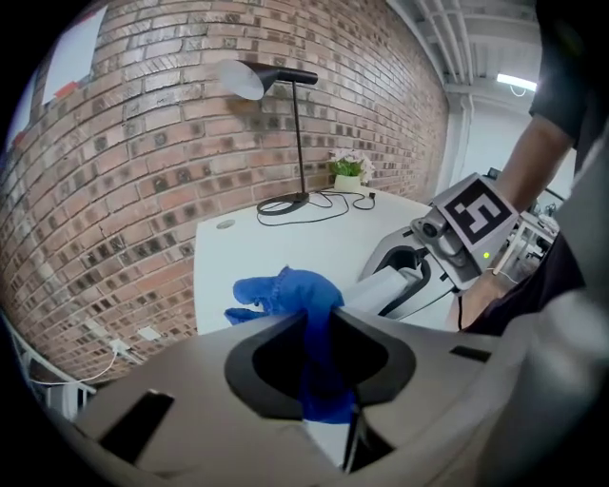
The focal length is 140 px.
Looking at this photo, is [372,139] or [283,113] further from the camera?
[372,139]

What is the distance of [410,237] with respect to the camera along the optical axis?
164mm

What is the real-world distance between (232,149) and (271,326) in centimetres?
51.0

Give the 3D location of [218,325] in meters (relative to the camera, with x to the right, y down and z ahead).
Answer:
(-0.128, 0.116, 0.147)

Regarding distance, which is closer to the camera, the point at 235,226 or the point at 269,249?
the point at 269,249

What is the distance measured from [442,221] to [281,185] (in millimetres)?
533

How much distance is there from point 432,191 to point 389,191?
2.139 m

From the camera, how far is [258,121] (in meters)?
0.377

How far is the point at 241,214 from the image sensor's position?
1.436 ft

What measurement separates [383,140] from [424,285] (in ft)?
3.394

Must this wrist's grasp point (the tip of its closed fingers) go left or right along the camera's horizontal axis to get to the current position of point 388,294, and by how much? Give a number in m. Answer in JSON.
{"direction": "right", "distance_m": 0.068}

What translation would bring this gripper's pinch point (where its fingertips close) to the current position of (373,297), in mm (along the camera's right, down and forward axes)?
(50, 8, 24)

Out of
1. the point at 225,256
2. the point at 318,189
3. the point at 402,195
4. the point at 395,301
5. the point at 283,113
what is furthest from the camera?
the point at 402,195

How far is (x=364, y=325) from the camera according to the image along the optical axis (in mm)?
69

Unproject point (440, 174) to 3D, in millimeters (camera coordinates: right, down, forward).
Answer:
(2531, -1292, 2245)

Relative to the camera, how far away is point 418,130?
1063 mm

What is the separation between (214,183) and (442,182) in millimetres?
3603

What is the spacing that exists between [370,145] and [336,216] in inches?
25.69

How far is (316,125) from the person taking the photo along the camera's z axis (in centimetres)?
50.5

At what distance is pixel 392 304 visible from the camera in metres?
0.139

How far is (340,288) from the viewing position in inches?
8.11

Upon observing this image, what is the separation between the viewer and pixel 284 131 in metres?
0.445

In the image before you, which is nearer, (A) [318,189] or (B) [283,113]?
(B) [283,113]

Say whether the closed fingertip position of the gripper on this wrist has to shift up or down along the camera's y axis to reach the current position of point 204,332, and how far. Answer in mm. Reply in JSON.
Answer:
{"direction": "down", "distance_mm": 69}

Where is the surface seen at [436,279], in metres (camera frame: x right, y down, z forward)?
(0.131, 0.046, 0.126)

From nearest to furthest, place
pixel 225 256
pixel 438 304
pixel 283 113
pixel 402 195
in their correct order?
pixel 438 304, pixel 225 256, pixel 283 113, pixel 402 195

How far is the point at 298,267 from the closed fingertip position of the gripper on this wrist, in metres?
0.140
